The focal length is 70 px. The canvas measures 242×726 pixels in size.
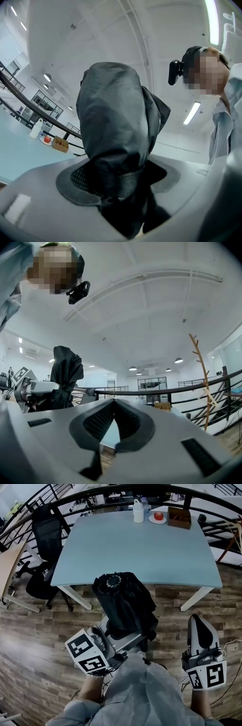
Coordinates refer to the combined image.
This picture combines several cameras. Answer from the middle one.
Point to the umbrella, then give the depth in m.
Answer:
[66, 369], 0.154 m

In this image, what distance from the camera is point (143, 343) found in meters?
4.264

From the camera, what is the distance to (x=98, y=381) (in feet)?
19.073

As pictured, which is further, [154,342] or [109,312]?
[154,342]

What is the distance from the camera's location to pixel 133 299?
6.275 ft

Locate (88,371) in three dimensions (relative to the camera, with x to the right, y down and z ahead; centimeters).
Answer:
(-311.0, 79.1, 630.8)

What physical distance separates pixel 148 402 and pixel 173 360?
476.8 cm

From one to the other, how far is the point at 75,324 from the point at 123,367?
16.041 feet

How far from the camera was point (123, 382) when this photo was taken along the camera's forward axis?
655.6 cm

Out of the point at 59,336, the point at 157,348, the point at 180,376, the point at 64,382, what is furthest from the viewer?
the point at 180,376

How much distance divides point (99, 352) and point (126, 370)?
365.5cm

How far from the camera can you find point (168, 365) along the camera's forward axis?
6.388 m

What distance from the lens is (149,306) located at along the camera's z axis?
2.140 metres

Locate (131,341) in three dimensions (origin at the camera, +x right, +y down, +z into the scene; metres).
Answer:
(0.638, -1.245, 4.123)

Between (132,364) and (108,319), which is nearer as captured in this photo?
(108,319)

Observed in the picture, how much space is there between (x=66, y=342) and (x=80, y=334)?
70.5cm

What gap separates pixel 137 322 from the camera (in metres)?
2.887

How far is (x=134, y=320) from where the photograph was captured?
277.0 cm
